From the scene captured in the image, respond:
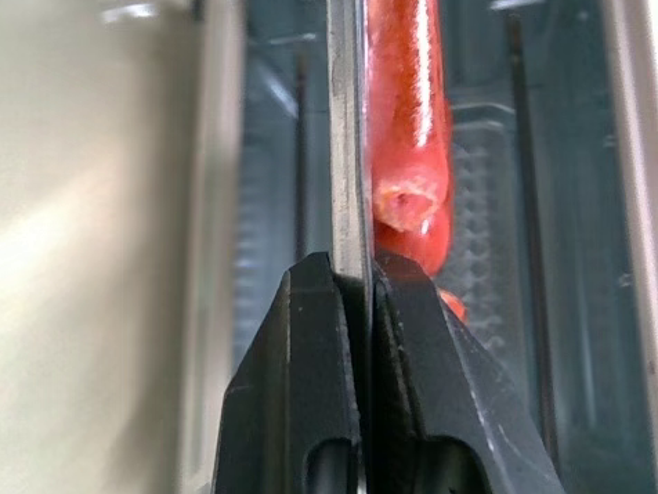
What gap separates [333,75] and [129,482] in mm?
190

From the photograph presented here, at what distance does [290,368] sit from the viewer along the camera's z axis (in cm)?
6.2

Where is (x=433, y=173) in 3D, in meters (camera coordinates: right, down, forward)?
(0.018, -0.013, 0.097)

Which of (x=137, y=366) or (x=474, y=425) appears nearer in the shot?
(x=474, y=425)

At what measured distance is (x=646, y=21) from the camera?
17.5 centimetres

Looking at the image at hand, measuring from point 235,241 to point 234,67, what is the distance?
0.07m

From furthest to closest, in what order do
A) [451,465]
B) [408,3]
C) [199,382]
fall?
[199,382]
[408,3]
[451,465]

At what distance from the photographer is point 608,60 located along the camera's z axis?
18.5 centimetres

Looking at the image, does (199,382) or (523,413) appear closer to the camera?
(523,413)

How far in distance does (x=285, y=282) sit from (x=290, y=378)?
17mm

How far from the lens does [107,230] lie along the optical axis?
206mm

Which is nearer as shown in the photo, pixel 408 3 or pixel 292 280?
pixel 292 280

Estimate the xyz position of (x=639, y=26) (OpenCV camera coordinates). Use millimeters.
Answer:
(98, -70, 176)

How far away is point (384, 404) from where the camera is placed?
0.07m

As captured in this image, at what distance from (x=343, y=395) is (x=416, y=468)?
0.035ft

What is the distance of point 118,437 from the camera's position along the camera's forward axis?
204 millimetres

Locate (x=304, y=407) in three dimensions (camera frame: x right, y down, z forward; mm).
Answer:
(-3, 17, 59)

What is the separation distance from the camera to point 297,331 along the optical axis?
2.61 inches

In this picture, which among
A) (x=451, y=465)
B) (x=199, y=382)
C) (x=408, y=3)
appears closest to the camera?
(x=451, y=465)

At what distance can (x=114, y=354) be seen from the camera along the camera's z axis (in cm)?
20.5

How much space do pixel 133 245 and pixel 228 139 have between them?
0.06 metres

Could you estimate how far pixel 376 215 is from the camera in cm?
9.8

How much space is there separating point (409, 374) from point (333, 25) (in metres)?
0.05
